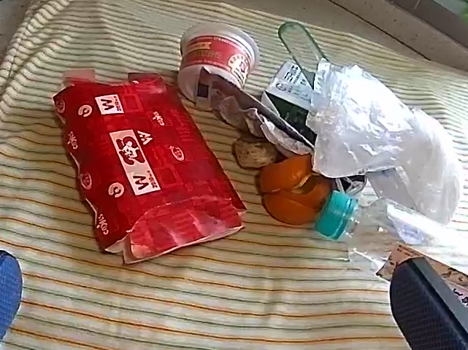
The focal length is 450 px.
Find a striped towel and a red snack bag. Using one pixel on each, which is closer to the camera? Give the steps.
Striped towel: pixel (213, 327), depth ≈ 26.1 cm
Red snack bag: pixel (144, 163), depth ≈ 30.1 cm
Comparison: 26.1 < 30.1
Answer: striped towel
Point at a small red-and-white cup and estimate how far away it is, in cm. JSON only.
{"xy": [218, 57], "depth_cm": 36.8}
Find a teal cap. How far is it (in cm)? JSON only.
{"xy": [336, 215], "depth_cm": 29.0}
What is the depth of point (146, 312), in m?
0.26
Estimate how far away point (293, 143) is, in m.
0.33
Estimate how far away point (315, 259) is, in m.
0.31
